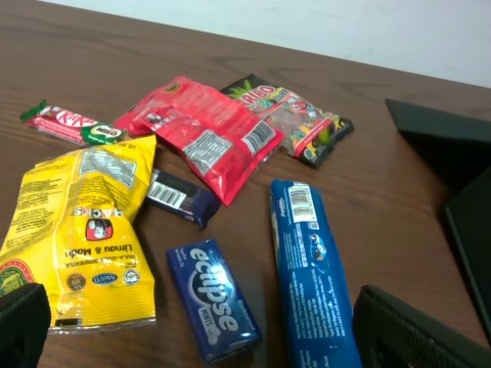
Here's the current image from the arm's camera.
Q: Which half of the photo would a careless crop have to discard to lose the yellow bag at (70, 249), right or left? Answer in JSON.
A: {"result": "left"}
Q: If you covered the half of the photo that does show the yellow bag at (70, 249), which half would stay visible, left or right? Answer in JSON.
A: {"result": "right"}
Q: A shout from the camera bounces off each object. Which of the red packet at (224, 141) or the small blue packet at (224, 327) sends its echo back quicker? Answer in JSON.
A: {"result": "the small blue packet"}
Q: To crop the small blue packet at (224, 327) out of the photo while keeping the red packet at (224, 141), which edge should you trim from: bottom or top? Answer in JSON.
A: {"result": "bottom"}
